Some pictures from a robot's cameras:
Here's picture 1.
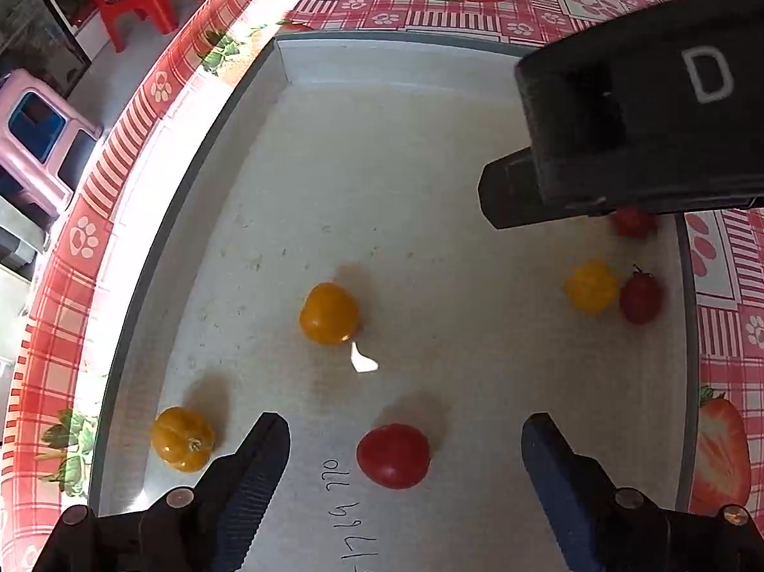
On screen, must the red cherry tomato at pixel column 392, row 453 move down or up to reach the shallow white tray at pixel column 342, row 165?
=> up
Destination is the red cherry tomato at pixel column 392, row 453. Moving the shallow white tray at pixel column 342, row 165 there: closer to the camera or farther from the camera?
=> closer
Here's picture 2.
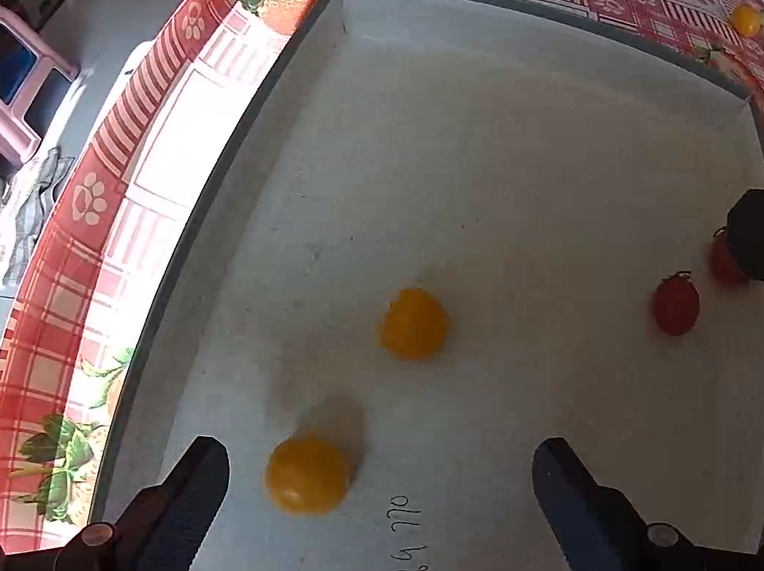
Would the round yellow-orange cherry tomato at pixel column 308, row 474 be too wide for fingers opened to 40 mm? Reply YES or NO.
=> NO
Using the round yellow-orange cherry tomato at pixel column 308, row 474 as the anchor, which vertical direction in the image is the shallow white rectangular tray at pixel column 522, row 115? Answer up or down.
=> up
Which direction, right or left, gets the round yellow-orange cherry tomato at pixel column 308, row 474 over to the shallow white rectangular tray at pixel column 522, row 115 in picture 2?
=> right
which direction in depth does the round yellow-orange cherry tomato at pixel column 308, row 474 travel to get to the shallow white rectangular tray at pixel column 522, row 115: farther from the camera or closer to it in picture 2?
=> farther
